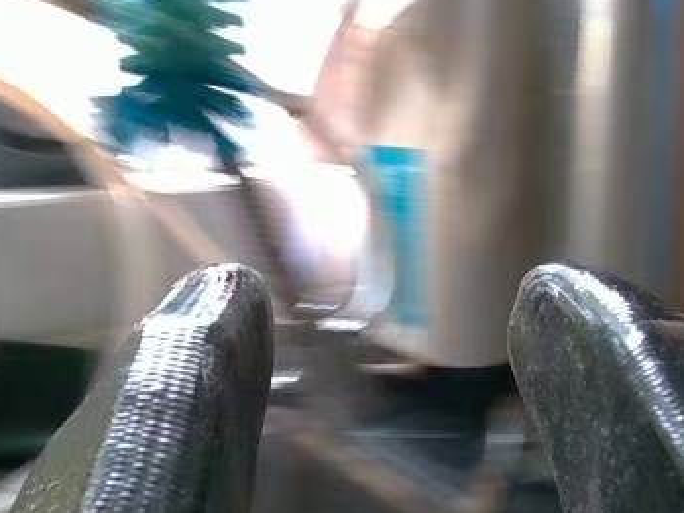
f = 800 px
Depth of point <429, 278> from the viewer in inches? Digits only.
17.4

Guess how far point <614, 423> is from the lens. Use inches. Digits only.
2.9

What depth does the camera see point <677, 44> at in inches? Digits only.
12.3

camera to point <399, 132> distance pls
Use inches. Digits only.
17.3

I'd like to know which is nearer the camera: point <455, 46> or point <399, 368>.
point <455, 46>

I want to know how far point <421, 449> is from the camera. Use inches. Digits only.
16.0

